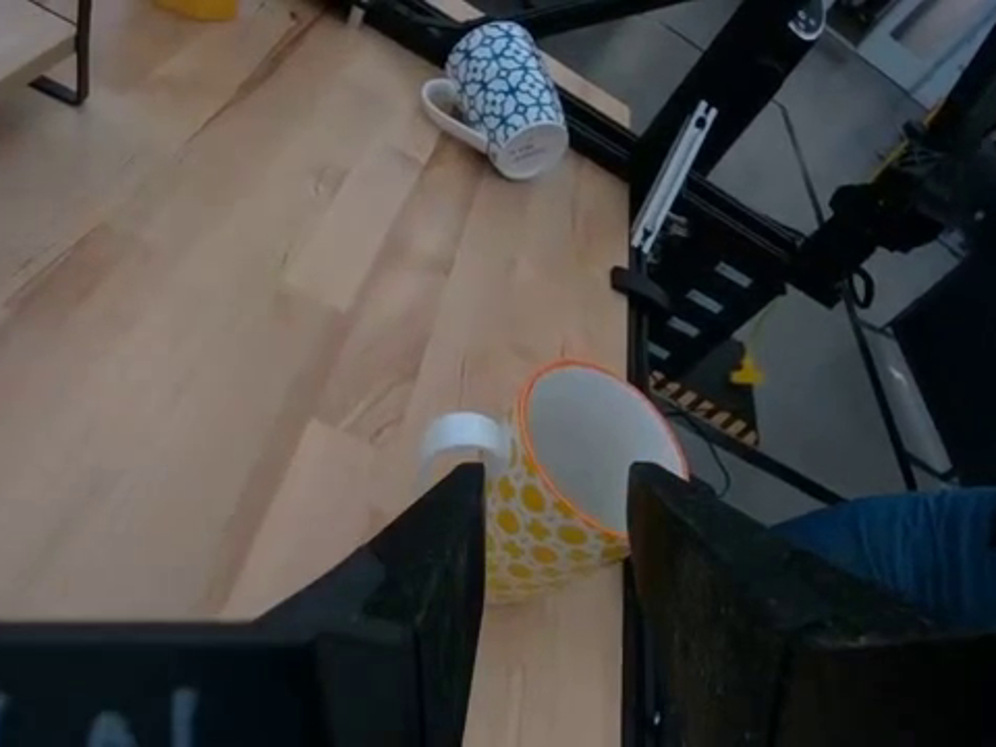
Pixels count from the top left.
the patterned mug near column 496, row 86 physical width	12.6 centimetres
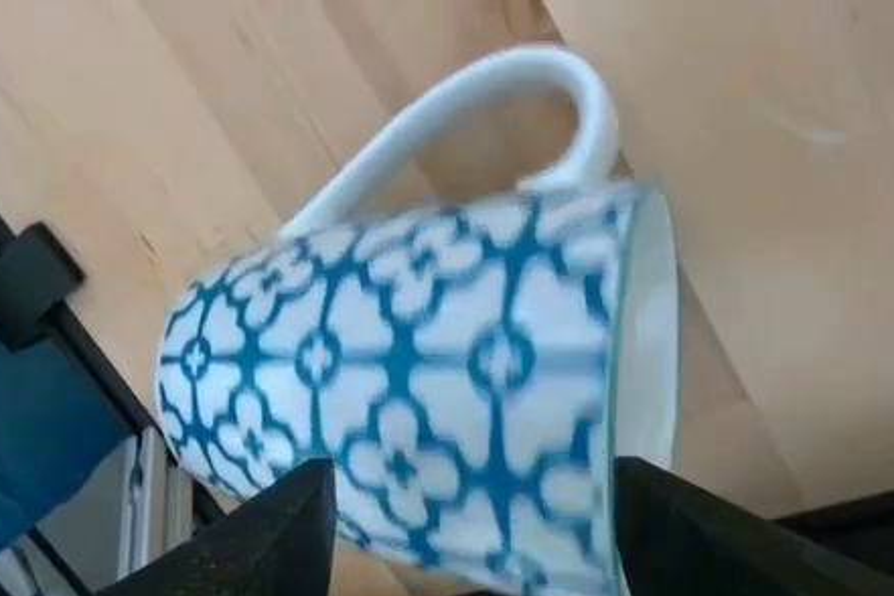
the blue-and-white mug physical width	9.9 centimetres
